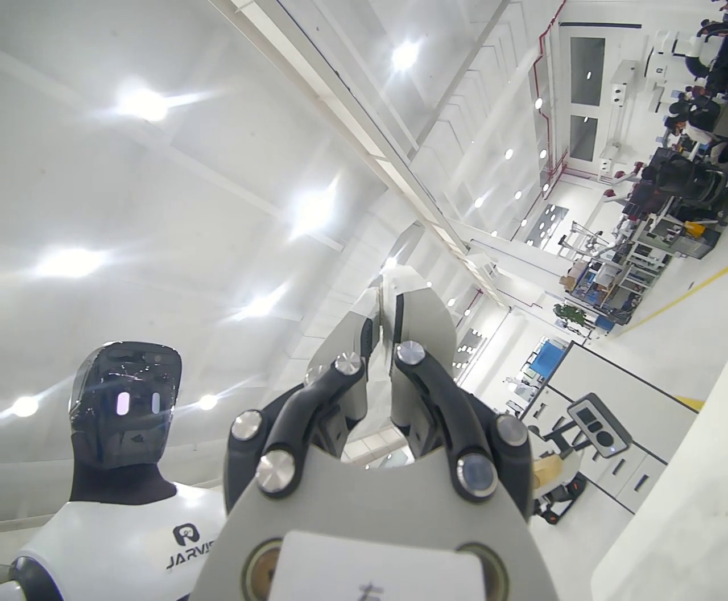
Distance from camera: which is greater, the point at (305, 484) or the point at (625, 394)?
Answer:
the point at (625, 394)
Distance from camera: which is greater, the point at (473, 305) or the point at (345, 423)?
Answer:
the point at (473, 305)
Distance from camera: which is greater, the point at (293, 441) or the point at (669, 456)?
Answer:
the point at (669, 456)
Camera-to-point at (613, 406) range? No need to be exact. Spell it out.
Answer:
one hundred ninety-four centimetres
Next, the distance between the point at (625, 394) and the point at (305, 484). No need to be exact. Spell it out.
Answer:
two hundred sixty-nine centimetres
